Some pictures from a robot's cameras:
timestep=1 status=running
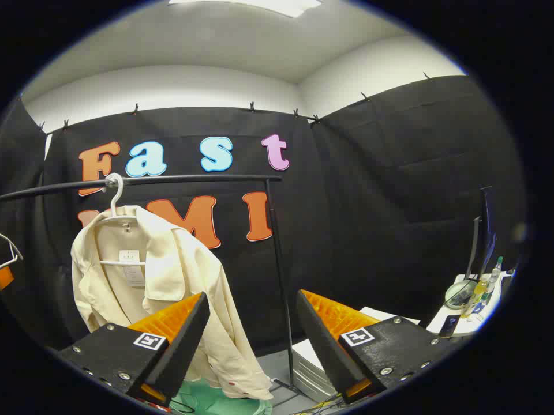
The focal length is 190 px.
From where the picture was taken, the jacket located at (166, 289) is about 20.8 centimeters away.
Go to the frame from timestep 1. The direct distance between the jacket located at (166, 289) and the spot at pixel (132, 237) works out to 14.7 centimeters.
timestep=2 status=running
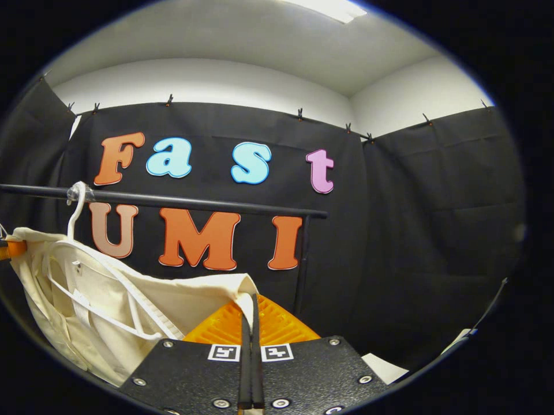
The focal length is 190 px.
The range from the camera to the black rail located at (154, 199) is 21.6 centimeters.
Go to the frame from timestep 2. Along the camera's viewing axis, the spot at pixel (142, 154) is 72.9 centimeters out.
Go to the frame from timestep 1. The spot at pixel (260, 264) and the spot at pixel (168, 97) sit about 164.1 centimeters from each other.
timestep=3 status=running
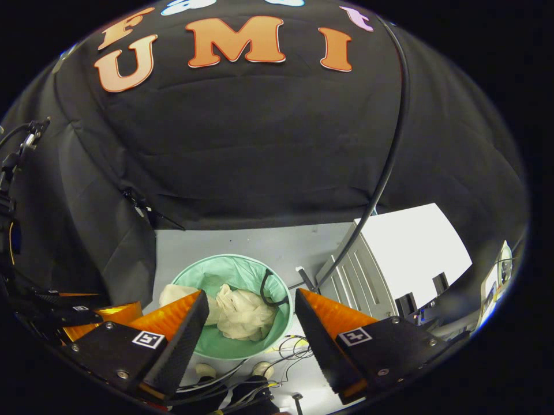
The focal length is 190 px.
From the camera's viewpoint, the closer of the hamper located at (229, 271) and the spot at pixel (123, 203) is the hamper located at (229, 271).
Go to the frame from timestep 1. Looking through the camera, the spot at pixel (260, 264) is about 109.6 centimeters away.
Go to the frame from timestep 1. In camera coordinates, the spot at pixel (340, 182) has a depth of 131.6 centimeters.
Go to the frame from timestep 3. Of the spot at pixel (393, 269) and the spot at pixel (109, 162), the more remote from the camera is the spot at pixel (109, 162).
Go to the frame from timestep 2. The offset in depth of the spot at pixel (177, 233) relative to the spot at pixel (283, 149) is -22.3 centimeters.
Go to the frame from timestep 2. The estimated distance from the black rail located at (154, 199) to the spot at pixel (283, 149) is 85.6 centimeters.
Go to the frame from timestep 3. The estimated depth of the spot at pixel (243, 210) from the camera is 113.6 centimeters.
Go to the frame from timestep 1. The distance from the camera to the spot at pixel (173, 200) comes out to 86.4 centimeters.
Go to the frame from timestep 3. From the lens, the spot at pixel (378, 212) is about 139.1 centimeters away.
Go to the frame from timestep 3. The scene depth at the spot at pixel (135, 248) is 85.9 centimeters.
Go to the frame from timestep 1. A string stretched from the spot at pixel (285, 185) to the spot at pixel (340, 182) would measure 44.1 centimeters.
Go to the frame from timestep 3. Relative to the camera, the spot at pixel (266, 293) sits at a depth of 53.4 centimeters.
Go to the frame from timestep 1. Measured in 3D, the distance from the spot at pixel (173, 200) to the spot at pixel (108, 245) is 66.1 centimeters.
